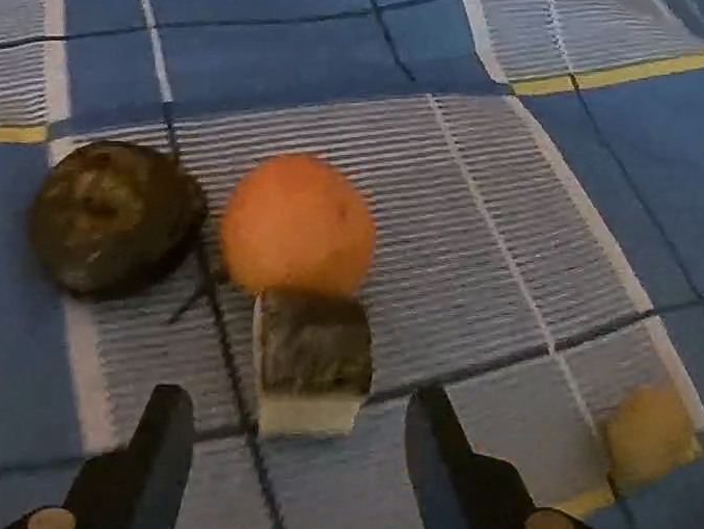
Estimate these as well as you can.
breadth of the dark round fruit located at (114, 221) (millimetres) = 47
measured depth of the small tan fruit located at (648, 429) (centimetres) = 15
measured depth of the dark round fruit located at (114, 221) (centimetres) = 16
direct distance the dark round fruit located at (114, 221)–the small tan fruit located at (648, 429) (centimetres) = 15
